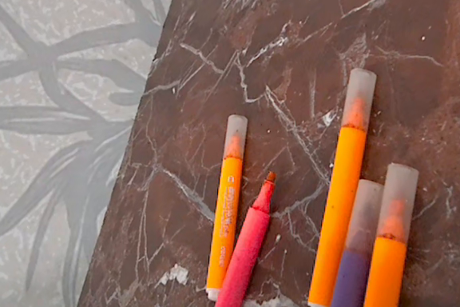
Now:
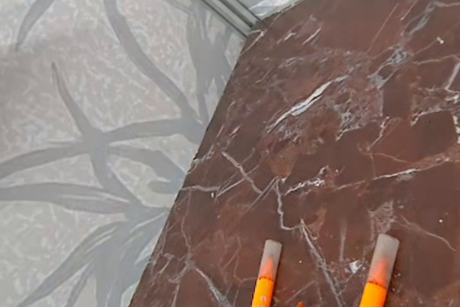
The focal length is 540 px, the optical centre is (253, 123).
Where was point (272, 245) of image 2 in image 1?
[236, 121]
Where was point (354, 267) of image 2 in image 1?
[327, 119]
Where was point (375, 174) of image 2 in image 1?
[343, 12]
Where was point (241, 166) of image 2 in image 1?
[200, 52]
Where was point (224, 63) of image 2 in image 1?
out of view
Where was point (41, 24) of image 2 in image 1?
out of view
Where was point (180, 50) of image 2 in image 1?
out of view
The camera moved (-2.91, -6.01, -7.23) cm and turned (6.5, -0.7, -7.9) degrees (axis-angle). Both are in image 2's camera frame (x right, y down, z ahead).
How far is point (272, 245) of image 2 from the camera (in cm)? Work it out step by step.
In image 1: (236, 121)
Lens distortion: small, but non-square pixels can throw off triangulation
Depth ≈ 50.0 cm
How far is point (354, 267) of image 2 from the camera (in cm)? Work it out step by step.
In image 1: (327, 119)
Lens distortion: small, but non-square pixels can throw off triangulation
Depth ≈ 42.0 cm
